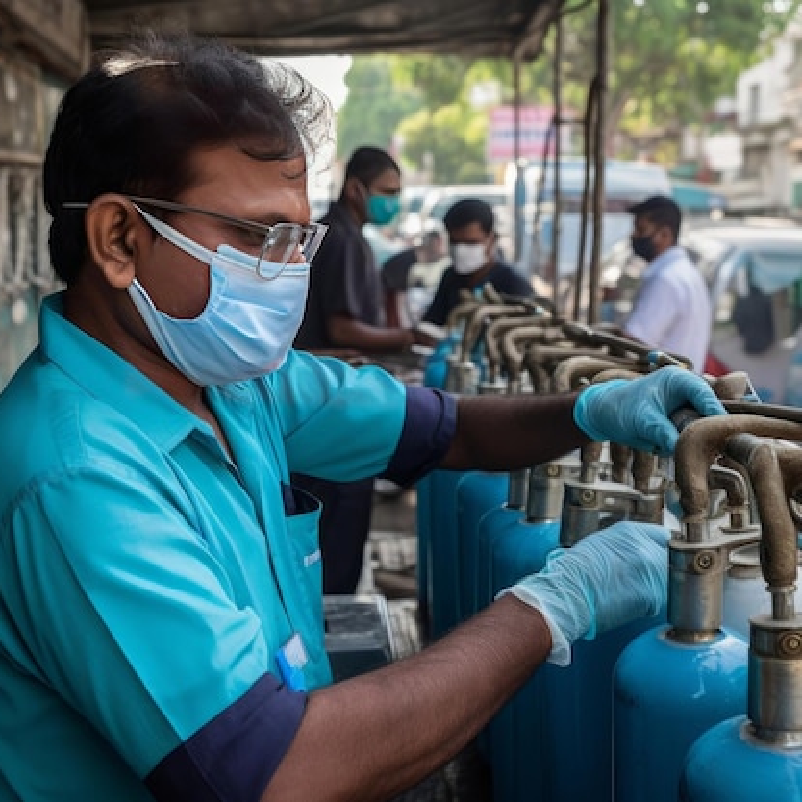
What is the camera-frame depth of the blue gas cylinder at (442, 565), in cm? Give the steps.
Edges: (440, 470), (434, 639)
Physical size across the view ≈ 35.5 cm
Apparent size = √((440 − 434)² + (639 − 470)²) = 169 px
Focal length ≈ 1220 px
Depth = focal length × physical size ÷ apparent size = 1220 × 35.5 ÷ 169 = 256.3 cm
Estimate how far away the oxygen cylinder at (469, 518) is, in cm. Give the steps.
Edges: (477, 472), (477, 610)
Physical size across the view ≈ 23.8 cm
Apparent size = 610 − 472 = 138 px
Depth = focal length × physical size ÷ apparent size = 1220 × 23.8 ÷ 138 = 210.4 cm
